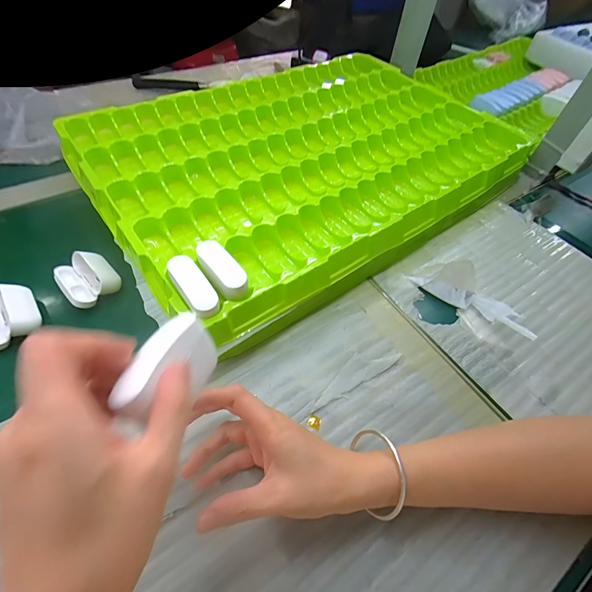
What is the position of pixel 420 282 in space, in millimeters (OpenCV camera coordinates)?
(150, -16, 384)

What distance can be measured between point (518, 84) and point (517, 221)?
19.98 inches

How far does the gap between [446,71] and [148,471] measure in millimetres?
959

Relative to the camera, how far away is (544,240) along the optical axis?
44.9 centimetres

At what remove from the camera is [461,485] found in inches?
9.36

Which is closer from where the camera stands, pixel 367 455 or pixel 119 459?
pixel 119 459

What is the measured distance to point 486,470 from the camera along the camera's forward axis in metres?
0.236

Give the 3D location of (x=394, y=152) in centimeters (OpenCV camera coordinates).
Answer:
(15.1, -22.0, 49.1)

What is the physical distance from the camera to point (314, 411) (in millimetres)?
293

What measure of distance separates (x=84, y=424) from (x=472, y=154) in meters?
0.569

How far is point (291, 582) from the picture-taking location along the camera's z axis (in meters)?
0.220

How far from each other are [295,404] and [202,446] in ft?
0.289

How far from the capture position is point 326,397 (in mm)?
300

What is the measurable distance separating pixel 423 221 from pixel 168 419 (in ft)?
1.188

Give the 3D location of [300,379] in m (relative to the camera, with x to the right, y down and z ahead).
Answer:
(0.005, 0.080, 0.309)

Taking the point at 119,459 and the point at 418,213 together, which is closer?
the point at 119,459

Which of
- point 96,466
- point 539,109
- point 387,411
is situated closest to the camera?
point 96,466

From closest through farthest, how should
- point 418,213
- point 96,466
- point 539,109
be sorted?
point 96,466 < point 418,213 < point 539,109

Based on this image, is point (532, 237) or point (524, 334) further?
point (532, 237)

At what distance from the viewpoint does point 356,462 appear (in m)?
0.226

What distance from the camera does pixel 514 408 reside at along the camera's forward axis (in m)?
0.304

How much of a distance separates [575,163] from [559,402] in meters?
0.373

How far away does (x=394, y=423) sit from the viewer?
29.1cm
